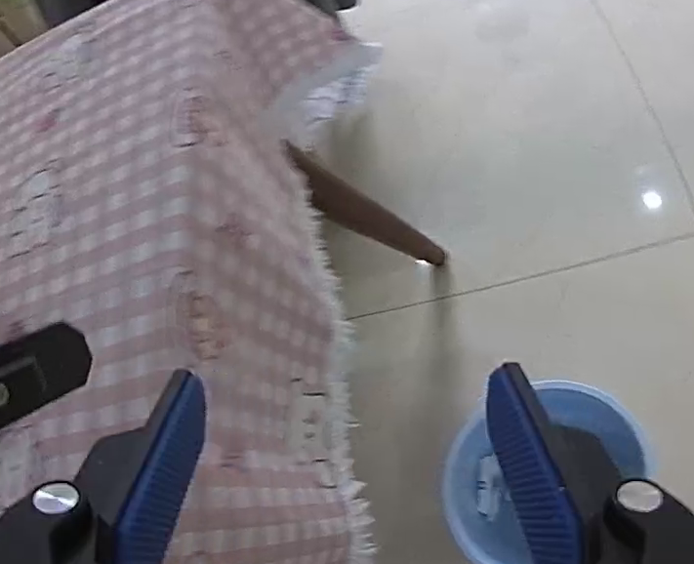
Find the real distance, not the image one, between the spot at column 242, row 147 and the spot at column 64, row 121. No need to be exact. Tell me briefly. 0.16 m or so.
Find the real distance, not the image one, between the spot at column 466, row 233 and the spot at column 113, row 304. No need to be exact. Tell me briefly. 0.83 m or so.
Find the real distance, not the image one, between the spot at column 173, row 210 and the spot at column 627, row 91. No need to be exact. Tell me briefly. 1.04 m or so.
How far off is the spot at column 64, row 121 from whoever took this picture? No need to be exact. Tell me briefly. Its depth is about 0.44 m.
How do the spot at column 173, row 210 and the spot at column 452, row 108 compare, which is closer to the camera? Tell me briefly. The spot at column 173, row 210, by the look of it.
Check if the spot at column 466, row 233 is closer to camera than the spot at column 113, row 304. no
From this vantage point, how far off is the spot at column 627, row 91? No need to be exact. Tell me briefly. Around 1.07 m.
